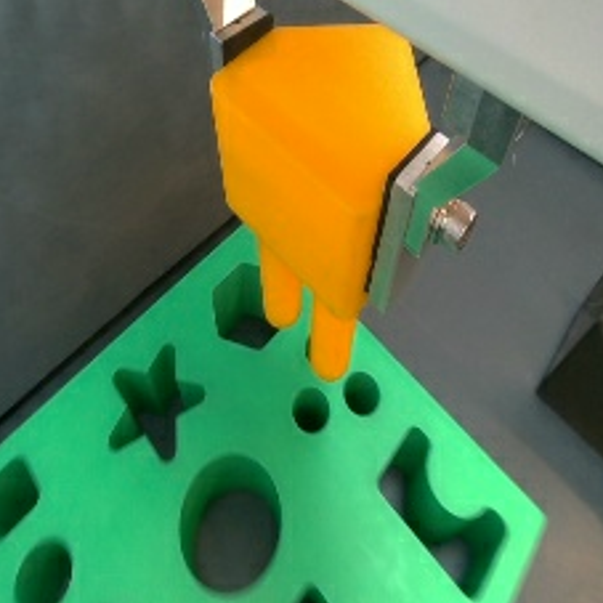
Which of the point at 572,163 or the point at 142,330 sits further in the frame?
the point at 572,163

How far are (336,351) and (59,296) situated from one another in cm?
21.6

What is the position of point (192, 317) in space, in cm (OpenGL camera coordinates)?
(-7.1, -0.8, -26.8)

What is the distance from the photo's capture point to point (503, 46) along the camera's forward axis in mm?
64

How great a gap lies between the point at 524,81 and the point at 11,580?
0.829ft

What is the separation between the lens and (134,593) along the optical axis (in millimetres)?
198

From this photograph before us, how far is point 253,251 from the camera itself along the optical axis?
295 millimetres

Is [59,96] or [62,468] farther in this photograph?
[59,96]

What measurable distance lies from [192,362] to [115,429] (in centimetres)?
5.2

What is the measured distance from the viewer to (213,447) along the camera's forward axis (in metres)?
0.232

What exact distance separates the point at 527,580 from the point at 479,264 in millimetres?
188

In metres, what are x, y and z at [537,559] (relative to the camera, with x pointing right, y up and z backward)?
(0.147, -0.120, -0.266)

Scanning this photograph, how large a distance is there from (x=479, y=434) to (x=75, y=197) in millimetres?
314

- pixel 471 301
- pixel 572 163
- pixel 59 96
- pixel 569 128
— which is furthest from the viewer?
pixel 572 163

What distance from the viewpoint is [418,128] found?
0.124m

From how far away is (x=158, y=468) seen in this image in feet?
0.736

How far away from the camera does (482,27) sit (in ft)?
0.213

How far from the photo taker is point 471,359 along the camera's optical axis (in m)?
0.326

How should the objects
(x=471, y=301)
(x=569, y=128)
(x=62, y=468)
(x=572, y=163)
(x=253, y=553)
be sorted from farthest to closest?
(x=572, y=163) > (x=471, y=301) > (x=253, y=553) > (x=62, y=468) > (x=569, y=128)

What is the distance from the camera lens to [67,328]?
293 millimetres

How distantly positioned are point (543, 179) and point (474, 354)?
0.192 metres

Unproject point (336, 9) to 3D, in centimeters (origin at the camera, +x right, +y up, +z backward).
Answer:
(3.5, 22.3, -41.7)

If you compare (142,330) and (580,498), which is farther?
(580,498)
